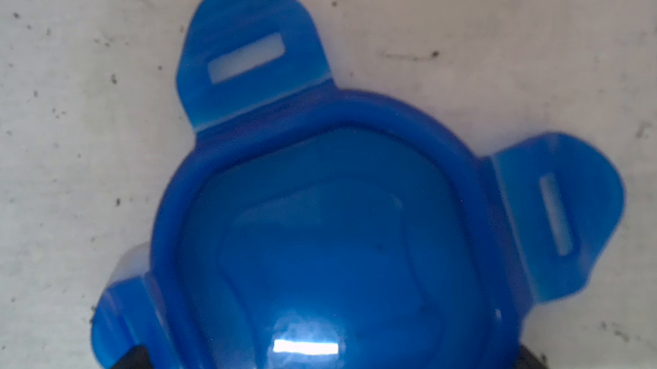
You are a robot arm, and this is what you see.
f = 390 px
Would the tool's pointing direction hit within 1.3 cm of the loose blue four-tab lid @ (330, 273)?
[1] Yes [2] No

2

